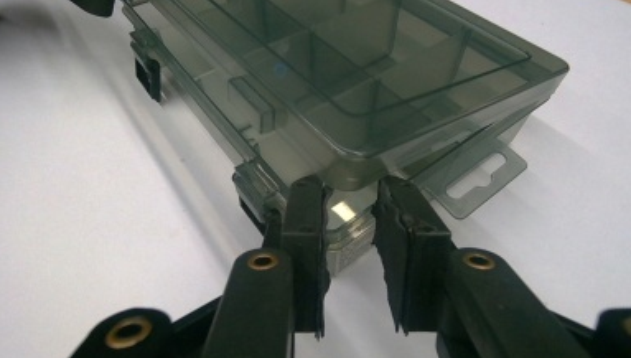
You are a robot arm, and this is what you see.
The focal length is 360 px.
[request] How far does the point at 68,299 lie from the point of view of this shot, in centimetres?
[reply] Approximately 14.1 cm.
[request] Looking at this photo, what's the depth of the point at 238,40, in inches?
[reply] Approximately 6.5 in.
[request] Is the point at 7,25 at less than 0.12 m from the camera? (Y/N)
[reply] N.
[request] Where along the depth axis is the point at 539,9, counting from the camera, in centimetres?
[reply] Approximately 26.8 cm.
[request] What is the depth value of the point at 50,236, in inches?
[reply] Approximately 6.2 in.
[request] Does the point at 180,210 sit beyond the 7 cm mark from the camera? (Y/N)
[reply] Y.
